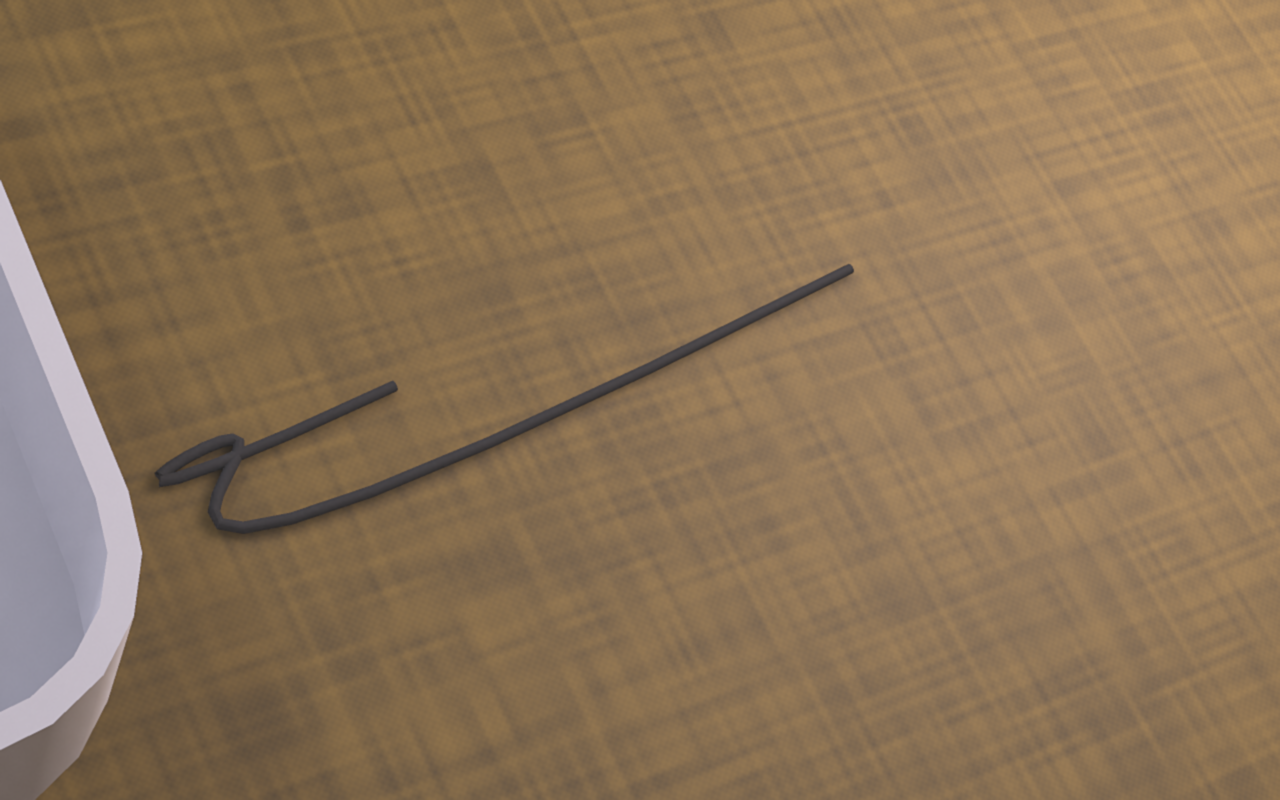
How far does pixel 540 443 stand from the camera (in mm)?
654

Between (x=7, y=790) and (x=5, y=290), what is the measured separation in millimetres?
119

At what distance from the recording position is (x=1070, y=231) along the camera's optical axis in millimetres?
750

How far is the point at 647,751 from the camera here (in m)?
0.62

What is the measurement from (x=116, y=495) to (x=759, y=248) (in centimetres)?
23.1

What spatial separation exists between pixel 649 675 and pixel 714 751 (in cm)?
2.6

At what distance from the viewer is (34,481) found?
598mm

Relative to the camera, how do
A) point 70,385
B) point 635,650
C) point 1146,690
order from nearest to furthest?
point 70,385 → point 635,650 → point 1146,690

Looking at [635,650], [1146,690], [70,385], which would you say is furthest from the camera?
[1146,690]

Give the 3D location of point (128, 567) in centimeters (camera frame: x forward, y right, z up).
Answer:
(54.5, -11.6, -3.8)

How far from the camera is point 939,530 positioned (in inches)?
26.77

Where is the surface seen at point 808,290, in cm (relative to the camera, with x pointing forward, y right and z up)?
(70.3, 4.9, 3.2)

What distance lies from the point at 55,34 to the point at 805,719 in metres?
0.28

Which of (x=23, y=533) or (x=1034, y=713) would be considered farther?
(x=1034, y=713)

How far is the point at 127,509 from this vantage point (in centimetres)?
55.1

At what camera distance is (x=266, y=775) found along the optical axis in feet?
1.92

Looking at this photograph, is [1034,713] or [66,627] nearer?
[66,627]

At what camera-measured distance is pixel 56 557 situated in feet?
1.94

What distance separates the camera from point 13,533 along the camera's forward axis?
0.59m

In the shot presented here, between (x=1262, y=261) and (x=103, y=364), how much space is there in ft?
1.22

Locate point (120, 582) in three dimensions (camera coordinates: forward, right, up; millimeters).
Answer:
(542, -118, -41)
